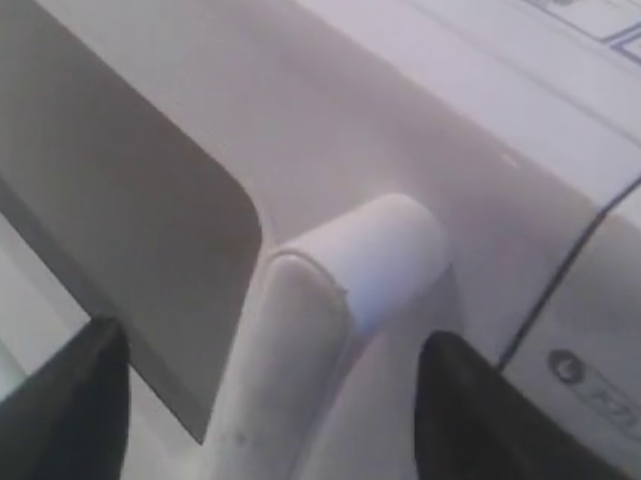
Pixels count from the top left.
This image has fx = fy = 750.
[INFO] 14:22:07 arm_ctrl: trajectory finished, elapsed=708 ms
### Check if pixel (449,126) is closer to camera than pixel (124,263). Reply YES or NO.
YES

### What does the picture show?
A blurry close-up of a pale, bar-like handle on a light grey surface, with two dark gripper fingers at the bottom edge.

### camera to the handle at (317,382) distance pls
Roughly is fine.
128 mm

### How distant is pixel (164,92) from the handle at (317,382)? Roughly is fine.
87 mm

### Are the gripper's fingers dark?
Yes, they're dark.

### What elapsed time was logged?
The logged elapsed time was 708 ms.

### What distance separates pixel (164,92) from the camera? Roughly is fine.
179 mm

